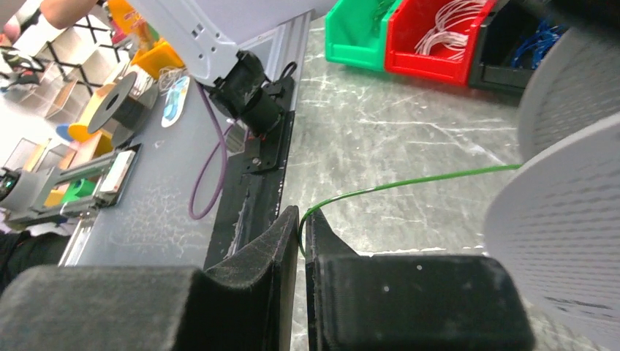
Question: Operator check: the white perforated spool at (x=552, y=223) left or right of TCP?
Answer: right

